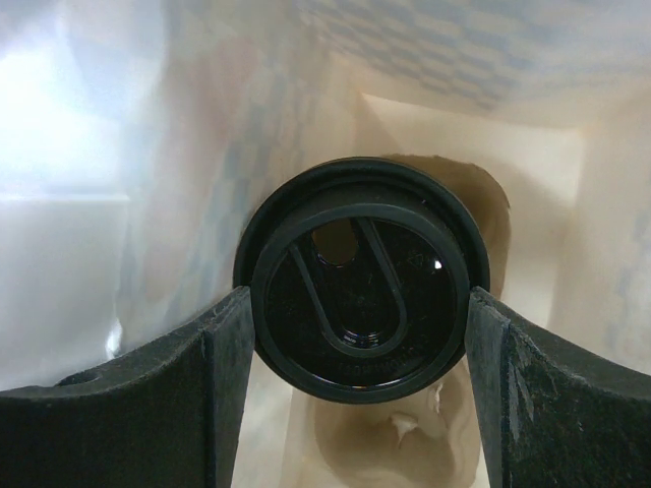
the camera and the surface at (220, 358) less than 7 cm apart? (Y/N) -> N
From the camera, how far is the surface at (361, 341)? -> 15 cm
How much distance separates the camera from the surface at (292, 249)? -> 14 cm
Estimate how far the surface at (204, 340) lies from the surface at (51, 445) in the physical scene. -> 5 cm
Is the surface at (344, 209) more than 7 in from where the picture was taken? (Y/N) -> N
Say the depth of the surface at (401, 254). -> 14 cm
